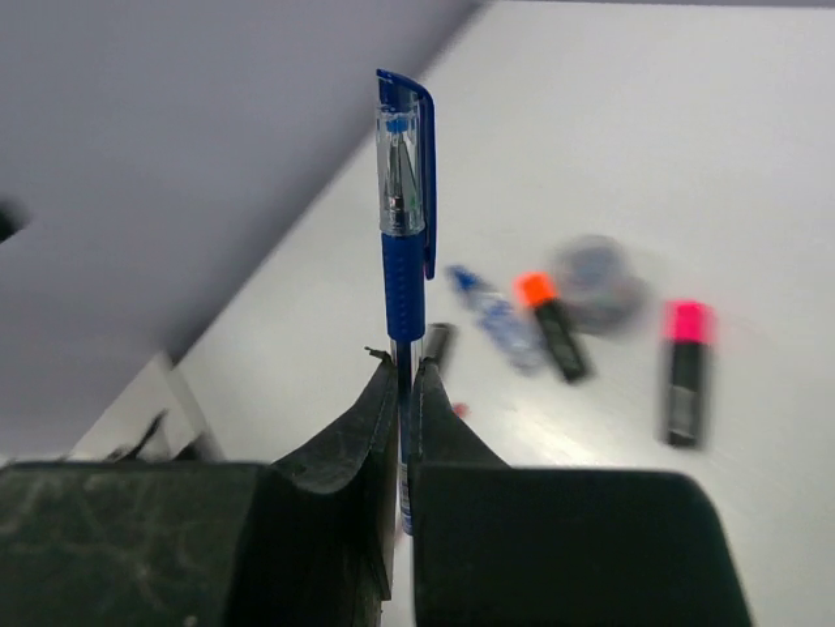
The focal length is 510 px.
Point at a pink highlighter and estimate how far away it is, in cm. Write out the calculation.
Pixel: (692, 325)
Edge pixels: (683, 447), (691, 301)
Apparent size = sqrt((691 - 683)**2 + (447 - 301)**2) = 146 px
Physical size ~ 10.5 cm
Depth = focal length * physical size / apparent size = 510 * 10.5 / 146 = 36.7 cm
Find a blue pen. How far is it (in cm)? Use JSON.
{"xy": [405, 107], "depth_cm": 10.8}
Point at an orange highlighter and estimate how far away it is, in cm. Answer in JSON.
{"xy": [535, 288], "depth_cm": 44.4}
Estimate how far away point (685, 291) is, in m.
0.391
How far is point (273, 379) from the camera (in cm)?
57.8
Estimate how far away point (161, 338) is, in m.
0.722
